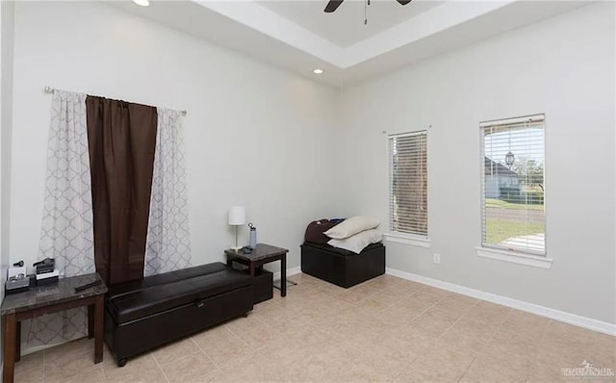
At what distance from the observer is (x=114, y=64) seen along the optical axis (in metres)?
2.76

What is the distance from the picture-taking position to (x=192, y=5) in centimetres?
276

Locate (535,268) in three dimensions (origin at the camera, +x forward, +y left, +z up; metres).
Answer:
(3.04, -2.37, -0.81)

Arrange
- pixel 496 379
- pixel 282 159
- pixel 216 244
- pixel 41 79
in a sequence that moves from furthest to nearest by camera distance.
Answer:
pixel 282 159 → pixel 216 244 → pixel 41 79 → pixel 496 379

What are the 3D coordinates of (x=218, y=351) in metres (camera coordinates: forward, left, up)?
(2.36, 0.73, -1.30)

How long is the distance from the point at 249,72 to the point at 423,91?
7.62 feet

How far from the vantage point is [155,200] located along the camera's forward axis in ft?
9.91

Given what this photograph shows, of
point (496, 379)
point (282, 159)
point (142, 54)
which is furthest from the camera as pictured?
point (282, 159)

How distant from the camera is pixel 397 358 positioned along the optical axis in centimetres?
227

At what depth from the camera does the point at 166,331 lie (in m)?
2.35

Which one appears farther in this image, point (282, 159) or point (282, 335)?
point (282, 159)

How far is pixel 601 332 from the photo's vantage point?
8.64ft

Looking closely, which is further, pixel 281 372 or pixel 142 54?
pixel 142 54

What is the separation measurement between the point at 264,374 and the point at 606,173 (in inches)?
134

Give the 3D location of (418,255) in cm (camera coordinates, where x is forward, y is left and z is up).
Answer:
(400, -151, -88)

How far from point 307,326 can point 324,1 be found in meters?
3.37

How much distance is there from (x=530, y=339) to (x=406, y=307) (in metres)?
1.08

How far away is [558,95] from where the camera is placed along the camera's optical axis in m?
2.88

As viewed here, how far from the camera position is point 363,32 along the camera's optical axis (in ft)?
12.3

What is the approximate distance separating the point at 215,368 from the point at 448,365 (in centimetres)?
173

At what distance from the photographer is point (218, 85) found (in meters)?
3.52

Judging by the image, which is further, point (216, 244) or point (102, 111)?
point (216, 244)

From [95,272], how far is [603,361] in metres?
4.19
